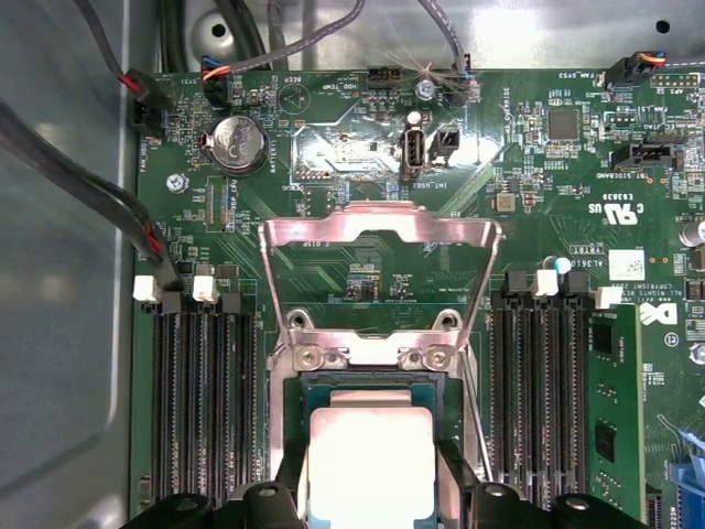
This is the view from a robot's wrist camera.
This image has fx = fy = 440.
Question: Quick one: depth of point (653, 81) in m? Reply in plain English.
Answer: About 0.164m.

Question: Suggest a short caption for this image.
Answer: Server board with open CPU socket frame

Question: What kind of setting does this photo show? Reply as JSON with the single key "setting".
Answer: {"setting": "inside of an open metal computer chassis"}

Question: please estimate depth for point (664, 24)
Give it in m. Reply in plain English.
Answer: Estimated at 0.178m.

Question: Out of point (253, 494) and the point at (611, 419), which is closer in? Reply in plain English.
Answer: That would be point (253, 494).

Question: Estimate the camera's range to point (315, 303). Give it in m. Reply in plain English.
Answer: 0.163m or so.

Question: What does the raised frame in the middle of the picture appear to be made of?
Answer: It appears to be made of shiny metal.

